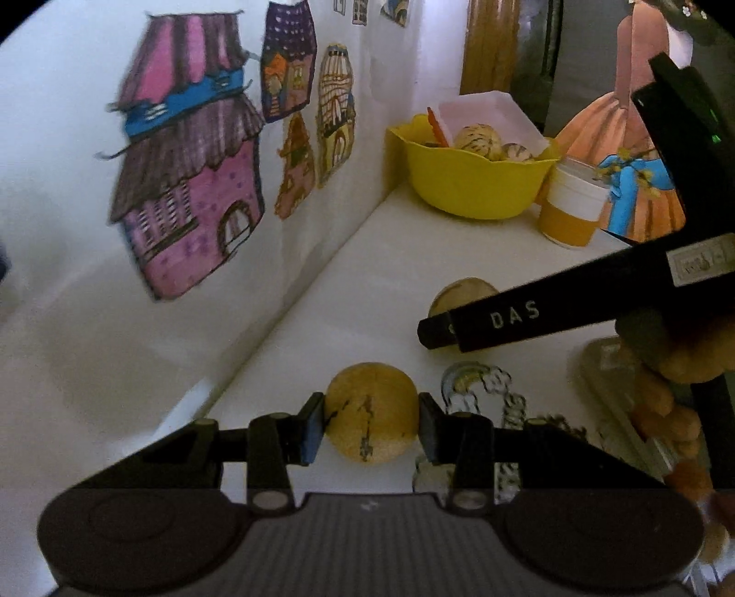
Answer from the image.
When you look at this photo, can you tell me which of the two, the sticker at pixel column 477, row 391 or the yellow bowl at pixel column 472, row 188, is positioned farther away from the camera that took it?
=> The yellow bowl.
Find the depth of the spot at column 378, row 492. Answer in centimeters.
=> 14.8 centimeters.
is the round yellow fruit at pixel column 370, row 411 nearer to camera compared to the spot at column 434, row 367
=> Yes.
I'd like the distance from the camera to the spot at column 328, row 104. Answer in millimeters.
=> 192 millimeters.
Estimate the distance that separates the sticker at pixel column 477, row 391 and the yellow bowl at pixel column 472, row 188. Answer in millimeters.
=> 230 millimeters.
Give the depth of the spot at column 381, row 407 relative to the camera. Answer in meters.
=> 0.130 meters.
